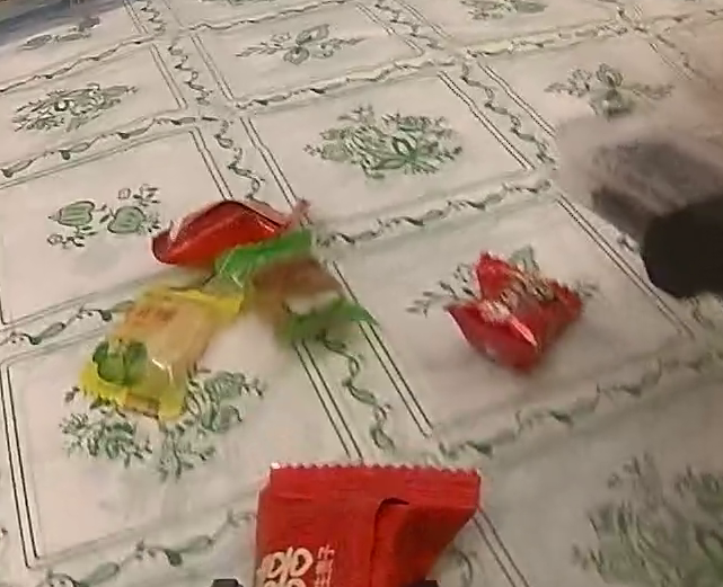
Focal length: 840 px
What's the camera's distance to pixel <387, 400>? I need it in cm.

Pixel <387, 400> sits about 21.0 centimetres away.

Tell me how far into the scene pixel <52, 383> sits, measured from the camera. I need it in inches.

8.6 inches from the camera.

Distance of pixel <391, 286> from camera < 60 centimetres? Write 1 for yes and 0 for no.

1

